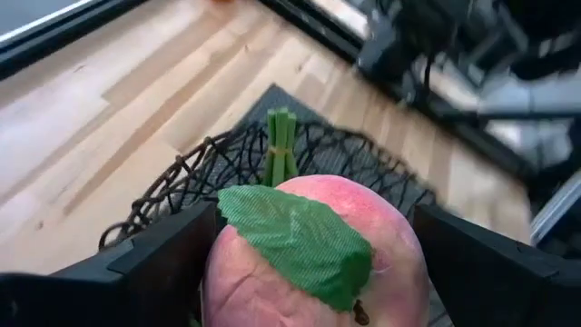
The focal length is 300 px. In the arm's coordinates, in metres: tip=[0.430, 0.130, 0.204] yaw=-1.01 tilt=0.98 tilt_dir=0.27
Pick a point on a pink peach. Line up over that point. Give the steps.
Pink peach: at (309, 263)
Going straight down, the gripper lands at: (319, 217)
Offset right in the picture ≈ -0.016 m
Offset up in the picture ≈ -0.024 m
Picture right, in the arm's axes = (cos(yaw), sin(yaw)) = (cos(-1.01), sin(-1.01)) = (0.532, -0.847)
Picture up, in the arm's axes = (-sin(yaw), cos(yaw)) = (0.847, 0.532)
Move = offset right × picture right + offset up × picture up = -0.016 × (0.532, -0.847) + (-0.024) × (0.847, 0.532) = (-0.029, 0.001) m
Goal = tip + move = (0.430, 0.130) + (-0.029, 0.001) = (0.401, 0.131) m
Length of the move = √((-0.029)² + 0.001²) = 0.029 m
Lined up before the move (within 0.02 m)? 0.029 ≥ 0.02, so no
